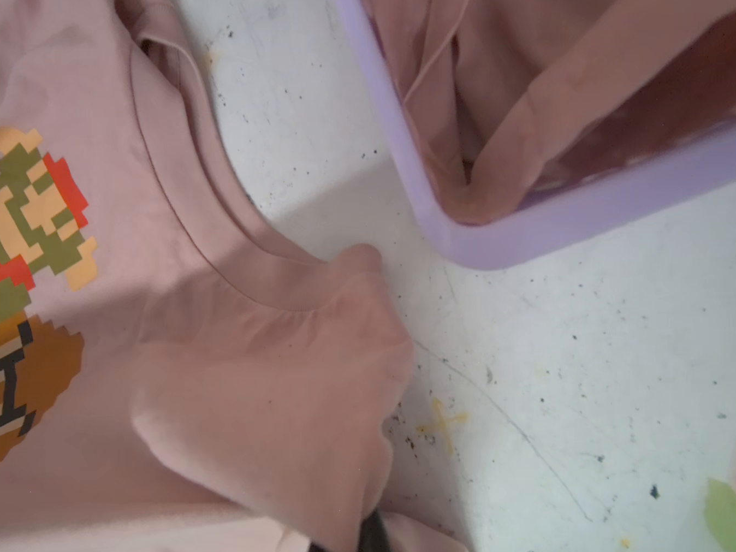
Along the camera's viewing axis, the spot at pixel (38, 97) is 19.3cm out.
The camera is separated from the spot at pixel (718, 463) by 16.2cm.
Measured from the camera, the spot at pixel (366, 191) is 18.2cm away.
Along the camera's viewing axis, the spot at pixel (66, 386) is 18.4cm out.
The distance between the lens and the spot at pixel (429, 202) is 9.7cm.
